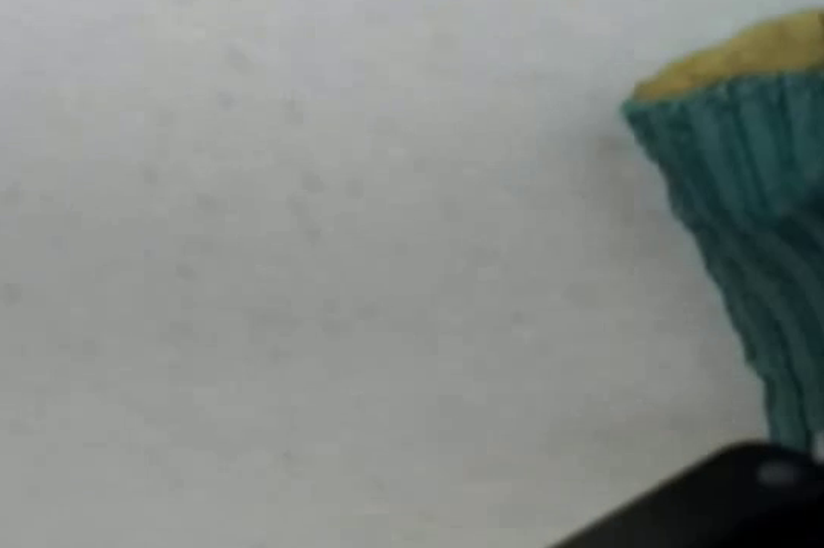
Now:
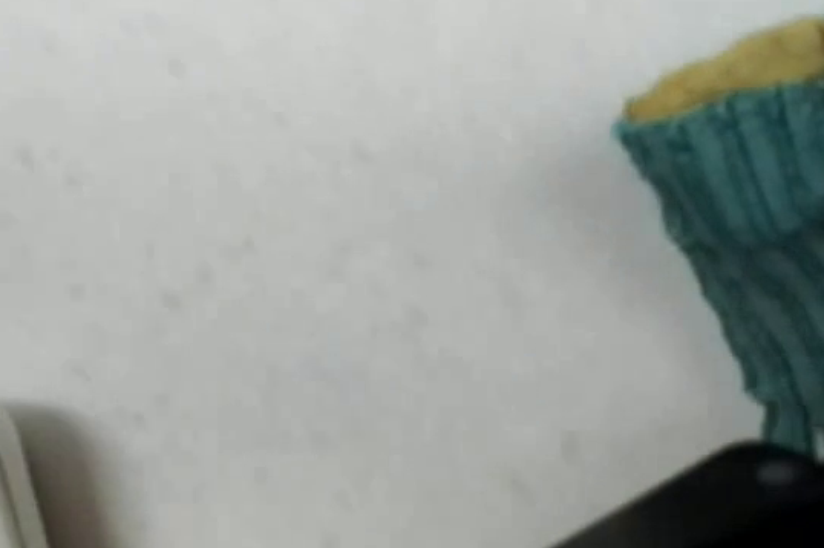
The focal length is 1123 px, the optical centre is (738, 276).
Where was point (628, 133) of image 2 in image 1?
moved
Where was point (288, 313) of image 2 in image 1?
out of view
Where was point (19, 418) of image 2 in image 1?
out of view
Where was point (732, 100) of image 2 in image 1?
moved
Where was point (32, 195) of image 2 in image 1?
out of view
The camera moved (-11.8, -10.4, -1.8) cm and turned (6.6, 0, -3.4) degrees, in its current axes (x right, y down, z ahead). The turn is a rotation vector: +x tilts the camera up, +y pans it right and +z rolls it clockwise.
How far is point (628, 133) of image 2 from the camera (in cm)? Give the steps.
In image 1: it moved, so can't triangulate
Depth by eye ≈ 15.2 cm
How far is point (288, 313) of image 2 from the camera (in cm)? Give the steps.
In image 1: out of view, so can't triangulate
Depth by eye ≈ 19.5 cm
